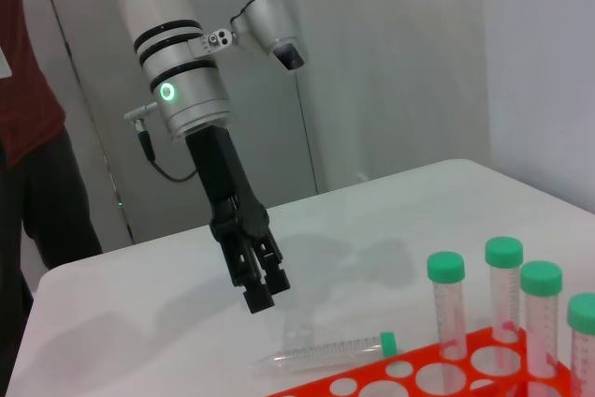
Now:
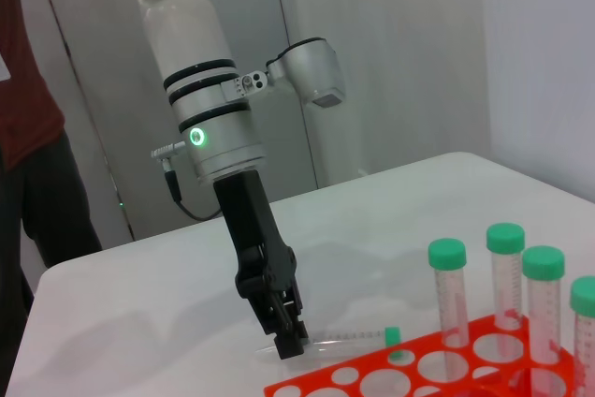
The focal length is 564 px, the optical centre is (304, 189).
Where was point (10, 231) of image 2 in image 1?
[10, 231]
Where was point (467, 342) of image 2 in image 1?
[465, 354]
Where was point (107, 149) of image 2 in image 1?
[107, 149]
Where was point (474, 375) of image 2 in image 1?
[472, 388]
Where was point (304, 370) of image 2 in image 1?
[302, 381]
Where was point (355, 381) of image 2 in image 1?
[353, 392]
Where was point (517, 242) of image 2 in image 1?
[516, 257]
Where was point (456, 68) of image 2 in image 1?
[456, 76]
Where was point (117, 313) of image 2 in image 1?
[116, 317]
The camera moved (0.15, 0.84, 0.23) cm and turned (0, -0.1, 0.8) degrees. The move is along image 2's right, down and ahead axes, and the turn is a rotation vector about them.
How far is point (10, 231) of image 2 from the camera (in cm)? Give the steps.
Same point in image 1: (10, 231)
Lens distortion: small
Corrected for the turn = (10, 231) rotated by (0, 0.1, -0.8) degrees = (12, 235)
Parallax in y = 235 - 231 = 4 px, too small to triangulate
Estimated depth ~ 108.9 cm
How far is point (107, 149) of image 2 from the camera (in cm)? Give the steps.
Same point in image 1: (107, 149)
Lens distortion: small
Corrected for the turn = (107, 149) rotated by (0, 0.1, -0.8) degrees = (108, 152)
Parallax in y = 152 - 149 = 3 px, too small to triangulate
Estimated depth ~ 158.0 cm
